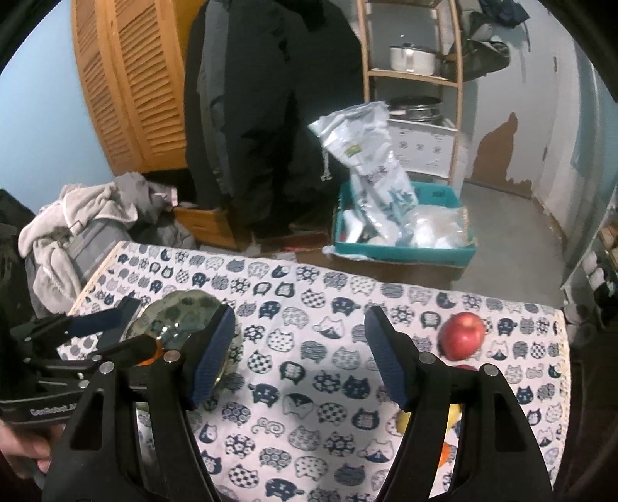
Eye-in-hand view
The louvred wooden door seen at 128,85 — depth? Answer: 558 millimeters
What's the range from the camera to the wooden shelf rack seen at 417,77? Answer: 480 millimeters
Which one is less deep in the scene, the spot at pixel 248,92 or the spot at pixel 230,143? Answer: the spot at pixel 248,92
How much further from the lens than the spot at pixel 419,370 is the spot at pixel 345,194? Answer: 566 millimeters
How far is the spot at pixel 269,62 to the wooden shelf rack seen at 417,77? Answer: 412 millimeters
What depth would a depth sensor at the camera report for the spot at pixel 269,62? Answer: 425 millimeters
What is the distance between the camera and the spot at pixel 326,187? Answer: 622 millimeters
